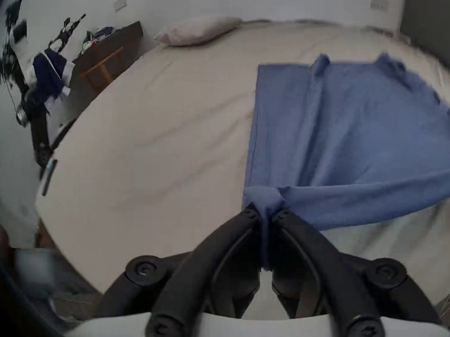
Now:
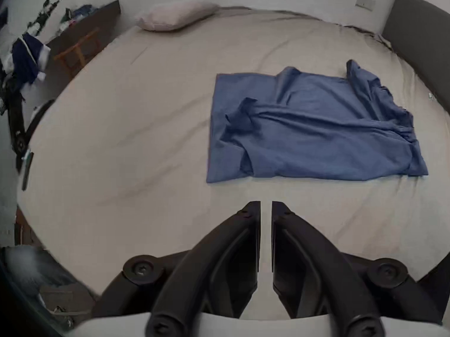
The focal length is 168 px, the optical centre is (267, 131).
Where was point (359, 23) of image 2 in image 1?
[377, 23]
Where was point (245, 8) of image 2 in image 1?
[266, 22]
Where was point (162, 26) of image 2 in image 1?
[188, 38]
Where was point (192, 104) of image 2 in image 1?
[229, 101]
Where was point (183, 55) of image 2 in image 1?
[213, 62]
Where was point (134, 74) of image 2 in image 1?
[164, 81]
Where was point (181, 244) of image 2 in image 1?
hidden
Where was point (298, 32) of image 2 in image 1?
[322, 36]
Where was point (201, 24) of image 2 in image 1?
[226, 37]
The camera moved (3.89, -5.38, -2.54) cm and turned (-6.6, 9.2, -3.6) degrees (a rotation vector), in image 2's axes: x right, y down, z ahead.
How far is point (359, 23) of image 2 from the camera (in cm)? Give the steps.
Match in image 1: (377, 23)
Lens distortion: too large to triangulate
Estimated depth ≈ 107.1 cm
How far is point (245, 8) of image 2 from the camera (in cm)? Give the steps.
Match in image 1: (266, 22)
Lens distortion: too large to triangulate
Estimated depth ≈ 101.4 cm
